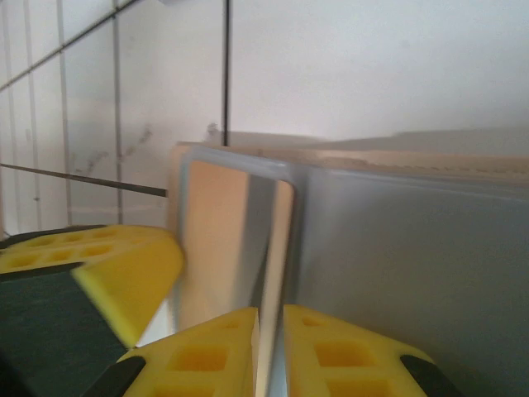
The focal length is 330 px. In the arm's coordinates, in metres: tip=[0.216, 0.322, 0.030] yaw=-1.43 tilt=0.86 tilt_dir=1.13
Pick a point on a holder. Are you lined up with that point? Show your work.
Holder: pixel (373, 156)
Going straight down, the gripper lands at: (312, 304)
Offset right in the picture: about 0.024 m
Offset up in the picture: about 0.045 m
Picture right, in the arm's axes = (cos(yaw), sin(yaw)) = (cos(-1.43), sin(-1.43)) = (0.140, -0.990)
Picture up, in the arm's axes = (-sin(yaw), cos(yaw)) = (0.990, 0.140)
Move = offset right * picture right + offset up * picture up = 0.024 * (0.140, -0.990) + 0.045 * (0.990, 0.140) = (0.048, -0.017) m
New position = tip + move = (0.216, 0.322) + (0.048, -0.017) = (0.264, 0.305) m
Distance to move = sqrt(0.048^2 + (-0.017)^2) = 0.051 m
Lined up (within 0.02 m)? 0.051 >= 0.02, so no
